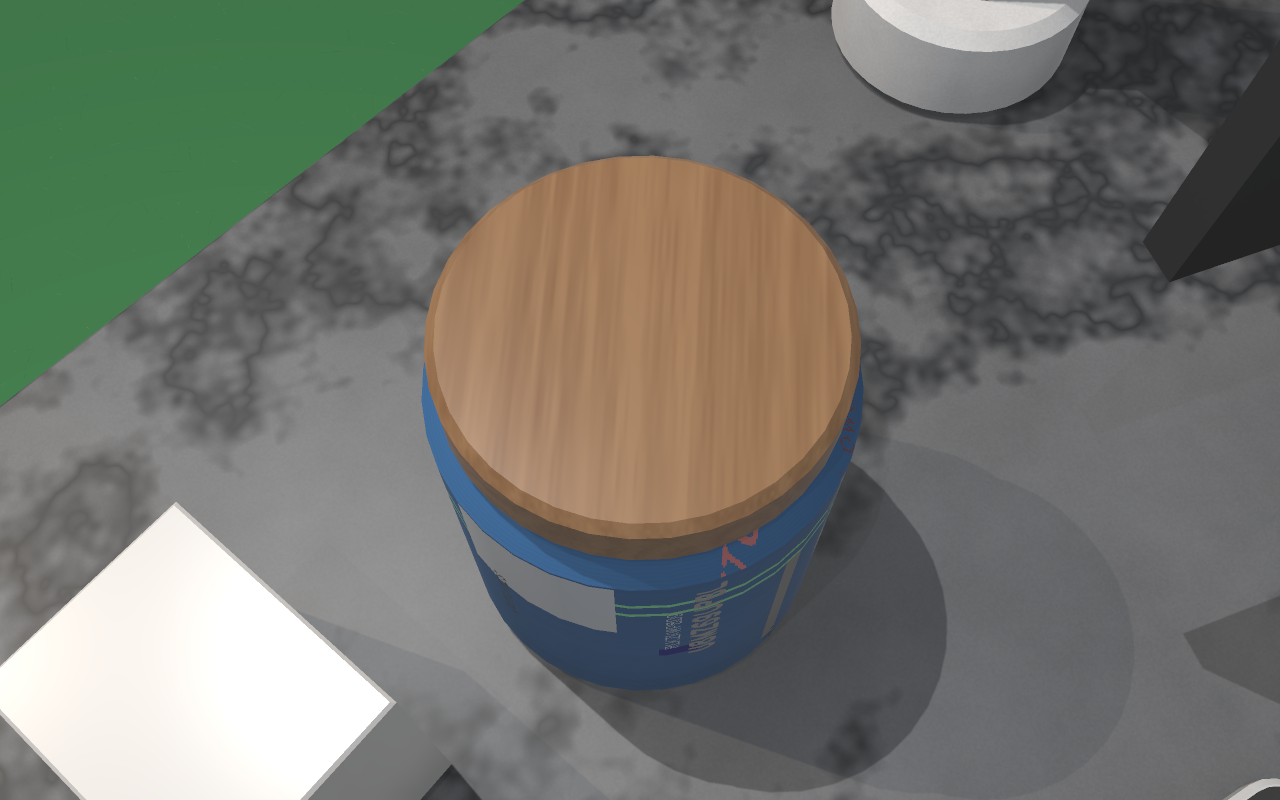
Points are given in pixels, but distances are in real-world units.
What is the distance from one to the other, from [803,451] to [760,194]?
0.053 metres

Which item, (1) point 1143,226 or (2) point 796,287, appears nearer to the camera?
(2) point 796,287

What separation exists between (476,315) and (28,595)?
6.58 inches

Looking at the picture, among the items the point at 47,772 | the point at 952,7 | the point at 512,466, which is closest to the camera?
the point at 512,466

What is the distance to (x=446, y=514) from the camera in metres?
0.312

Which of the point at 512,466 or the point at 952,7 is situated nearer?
the point at 512,466

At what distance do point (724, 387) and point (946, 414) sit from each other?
136 millimetres

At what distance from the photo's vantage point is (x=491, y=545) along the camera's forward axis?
0.730ft

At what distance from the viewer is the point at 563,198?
0.737 feet

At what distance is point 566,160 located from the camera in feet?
1.185

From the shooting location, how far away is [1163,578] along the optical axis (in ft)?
0.996

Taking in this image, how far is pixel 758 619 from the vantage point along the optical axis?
25.9cm

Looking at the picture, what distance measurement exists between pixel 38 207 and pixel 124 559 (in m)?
1.033

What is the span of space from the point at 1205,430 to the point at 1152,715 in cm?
8.1

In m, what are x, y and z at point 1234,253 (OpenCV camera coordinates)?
(0.092, -0.023, 0.184)

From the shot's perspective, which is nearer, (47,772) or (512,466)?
(512,466)

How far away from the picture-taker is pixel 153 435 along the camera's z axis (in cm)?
32.2

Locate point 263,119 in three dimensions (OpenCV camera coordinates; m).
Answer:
(-0.371, -0.276, 1.171)

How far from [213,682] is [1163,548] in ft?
0.759

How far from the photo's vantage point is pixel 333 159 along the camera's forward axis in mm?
362

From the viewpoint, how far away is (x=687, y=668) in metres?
0.271

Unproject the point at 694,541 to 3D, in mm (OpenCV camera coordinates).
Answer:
(9, 24, 201)

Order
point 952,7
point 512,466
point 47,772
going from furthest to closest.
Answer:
point 952,7, point 47,772, point 512,466
